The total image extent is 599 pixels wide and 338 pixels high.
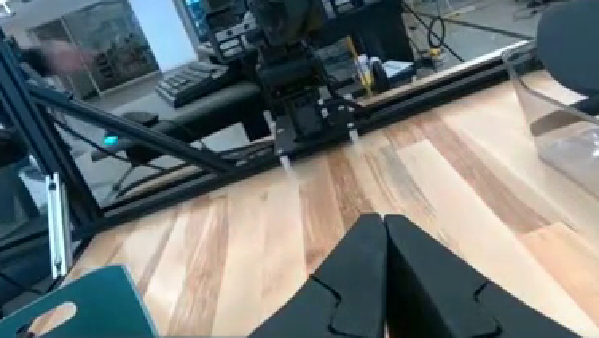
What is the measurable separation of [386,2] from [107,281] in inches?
34.74

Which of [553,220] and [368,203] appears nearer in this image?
[553,220]

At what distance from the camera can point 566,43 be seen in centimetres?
45.3

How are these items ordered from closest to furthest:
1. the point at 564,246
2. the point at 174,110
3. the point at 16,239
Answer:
the point at 564,246
the point at 16,239
the point at 174,110

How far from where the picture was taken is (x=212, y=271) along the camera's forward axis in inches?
21.39

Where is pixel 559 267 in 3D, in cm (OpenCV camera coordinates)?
(18.3, 6.9, 35.2)

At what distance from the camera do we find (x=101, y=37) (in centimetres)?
498.6

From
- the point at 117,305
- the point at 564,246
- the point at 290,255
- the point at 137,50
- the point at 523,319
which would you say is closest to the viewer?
the point at 523,319

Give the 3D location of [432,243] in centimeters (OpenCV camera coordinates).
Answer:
(2.2, 1.2, 8.5)

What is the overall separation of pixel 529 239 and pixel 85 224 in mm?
627

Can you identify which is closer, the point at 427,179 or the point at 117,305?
the point at 117,305

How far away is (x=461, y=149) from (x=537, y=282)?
0.258 metres

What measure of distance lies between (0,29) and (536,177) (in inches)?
27.28

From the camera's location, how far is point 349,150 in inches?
27.87

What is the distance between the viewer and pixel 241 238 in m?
0.589

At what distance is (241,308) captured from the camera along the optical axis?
0.461 meters

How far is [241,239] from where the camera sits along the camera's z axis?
0.584 metres

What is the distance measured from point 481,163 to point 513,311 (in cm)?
50.1

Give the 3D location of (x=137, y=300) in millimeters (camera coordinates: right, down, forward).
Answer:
(-129, 105, 429)

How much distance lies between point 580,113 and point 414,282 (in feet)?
1.367

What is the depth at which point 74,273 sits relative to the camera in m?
0.678

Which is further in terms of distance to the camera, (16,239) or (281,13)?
(16,239)

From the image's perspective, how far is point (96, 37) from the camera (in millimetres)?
4977
